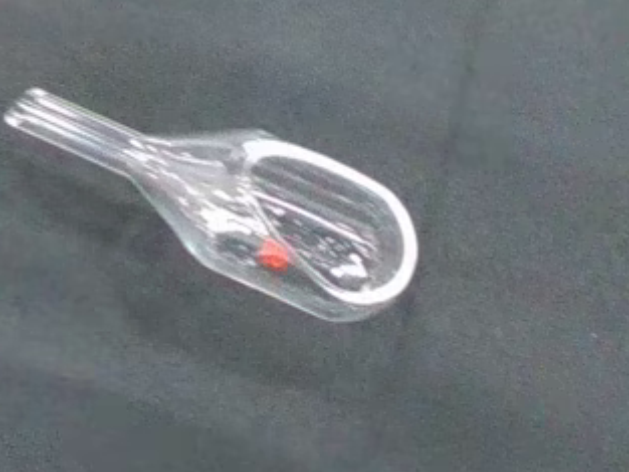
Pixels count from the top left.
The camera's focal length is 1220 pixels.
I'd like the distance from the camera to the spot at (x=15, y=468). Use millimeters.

265 mm.

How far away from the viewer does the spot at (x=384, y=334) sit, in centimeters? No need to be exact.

30 cm.

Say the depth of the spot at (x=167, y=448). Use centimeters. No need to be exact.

27 cm.

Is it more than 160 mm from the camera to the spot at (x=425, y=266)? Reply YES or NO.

YES.

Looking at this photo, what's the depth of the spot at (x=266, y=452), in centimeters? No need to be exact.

28 cm.

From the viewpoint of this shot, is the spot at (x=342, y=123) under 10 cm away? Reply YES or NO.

NO.

